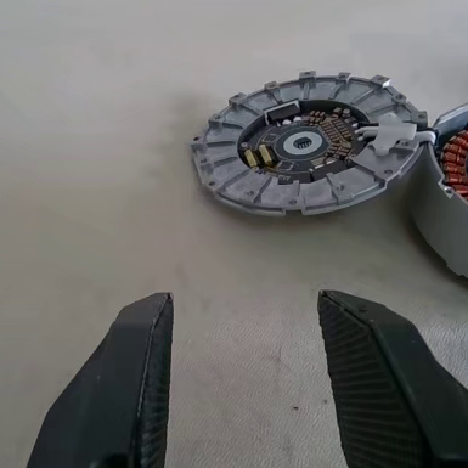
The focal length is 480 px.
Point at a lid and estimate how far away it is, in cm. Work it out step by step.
Pixel: (313, 144)
Endpoints: (199, 178), (418, 110)
Span in the image = √((418 − 199)² + (178 − 110)²) = 229 px
True span ≈ 8.4 cm
Distance from the camera = focal length × true span ÷ span in the image = 480 × 8.4 ÷ 229 = 17.6 cm
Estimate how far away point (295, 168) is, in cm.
18.0
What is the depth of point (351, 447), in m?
0.099
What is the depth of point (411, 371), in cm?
7.0
